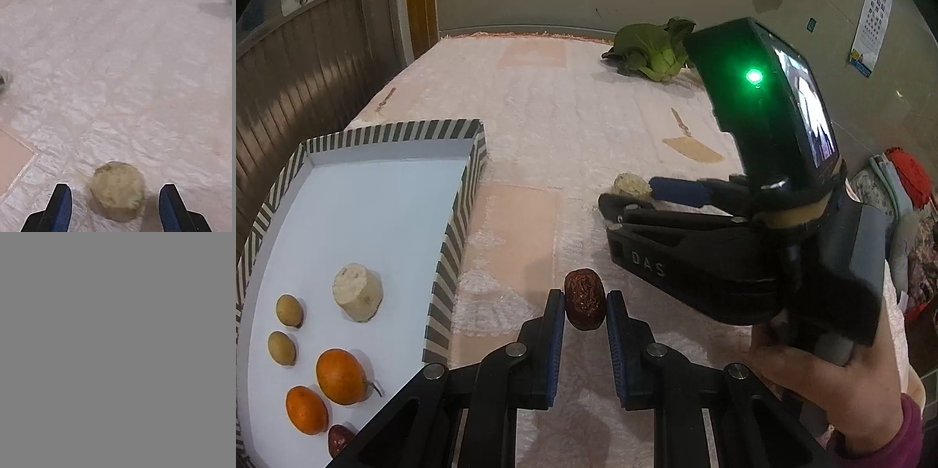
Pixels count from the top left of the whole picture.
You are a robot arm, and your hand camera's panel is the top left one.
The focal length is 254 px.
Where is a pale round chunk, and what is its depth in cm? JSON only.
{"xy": [118, 195], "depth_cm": 11.5}
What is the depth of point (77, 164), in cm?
14.4
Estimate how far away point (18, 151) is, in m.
0.150
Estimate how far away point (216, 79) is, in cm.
17.8
